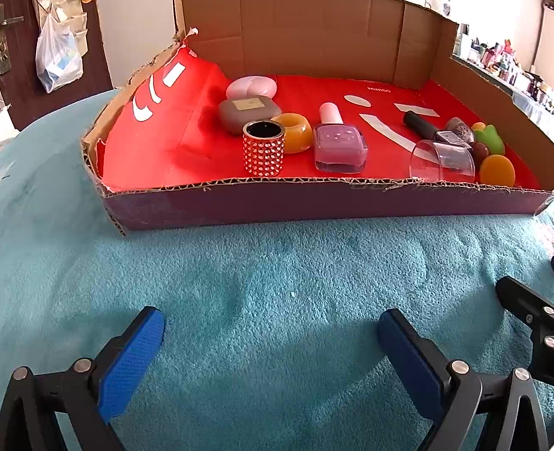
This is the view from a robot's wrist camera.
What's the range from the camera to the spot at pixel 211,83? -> 24.4cm
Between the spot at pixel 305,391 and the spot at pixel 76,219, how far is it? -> 17.7cm
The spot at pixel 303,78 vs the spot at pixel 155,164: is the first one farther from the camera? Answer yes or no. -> yes
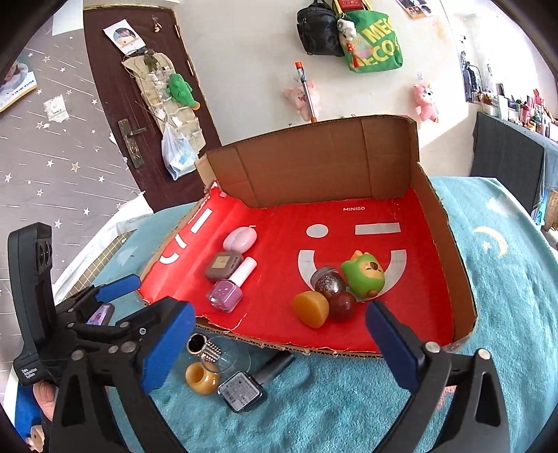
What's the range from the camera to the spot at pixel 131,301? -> 31.1cm
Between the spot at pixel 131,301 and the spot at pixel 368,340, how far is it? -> 38.0cm
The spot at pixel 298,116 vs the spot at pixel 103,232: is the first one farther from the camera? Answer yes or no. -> yes
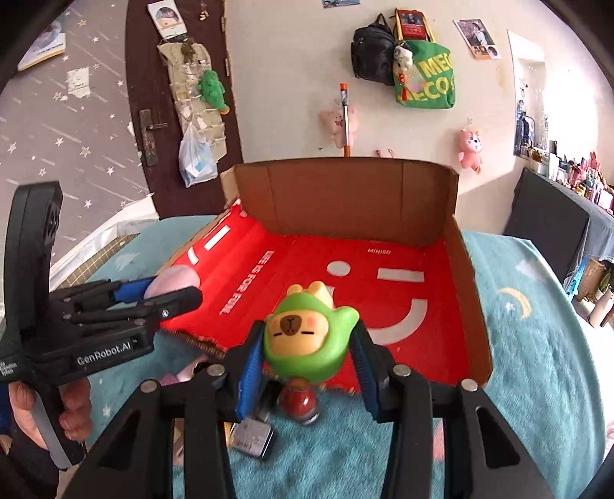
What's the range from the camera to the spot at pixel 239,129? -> 132.5cm
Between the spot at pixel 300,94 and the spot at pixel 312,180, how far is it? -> 114.9cm
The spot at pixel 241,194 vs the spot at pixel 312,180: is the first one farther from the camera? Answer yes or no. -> yes
